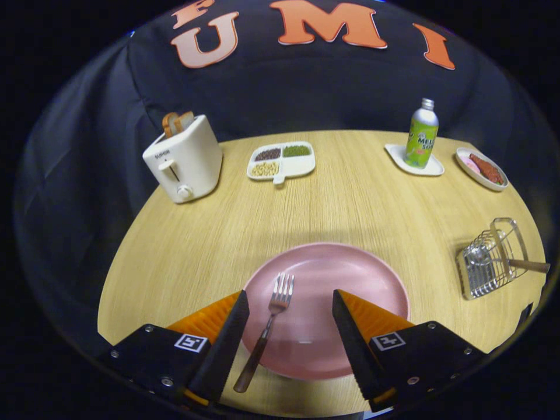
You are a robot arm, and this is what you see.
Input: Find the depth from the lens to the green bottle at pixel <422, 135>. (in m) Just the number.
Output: 0.276
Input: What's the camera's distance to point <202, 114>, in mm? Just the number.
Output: 664
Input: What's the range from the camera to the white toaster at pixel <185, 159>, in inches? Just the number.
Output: 13.0
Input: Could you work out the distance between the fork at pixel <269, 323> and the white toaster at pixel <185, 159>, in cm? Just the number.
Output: 34.6
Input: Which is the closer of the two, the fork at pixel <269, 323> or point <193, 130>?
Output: fork at pixel <269, 323>
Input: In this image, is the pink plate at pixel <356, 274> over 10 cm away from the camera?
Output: yes
